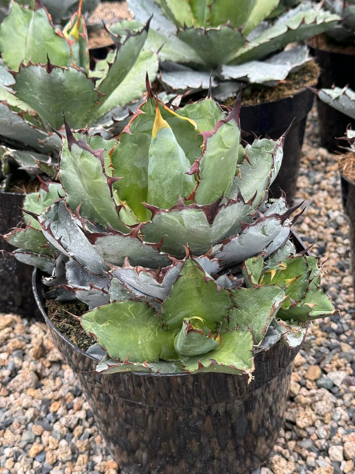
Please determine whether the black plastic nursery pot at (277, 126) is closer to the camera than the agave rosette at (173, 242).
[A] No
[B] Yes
A
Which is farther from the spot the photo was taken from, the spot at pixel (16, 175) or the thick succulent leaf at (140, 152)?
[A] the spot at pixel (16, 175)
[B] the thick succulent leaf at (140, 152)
A
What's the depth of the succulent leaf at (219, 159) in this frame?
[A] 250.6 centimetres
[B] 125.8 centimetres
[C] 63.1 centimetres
C
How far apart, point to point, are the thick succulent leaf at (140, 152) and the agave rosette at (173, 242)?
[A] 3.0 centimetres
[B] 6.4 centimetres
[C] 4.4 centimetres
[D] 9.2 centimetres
D
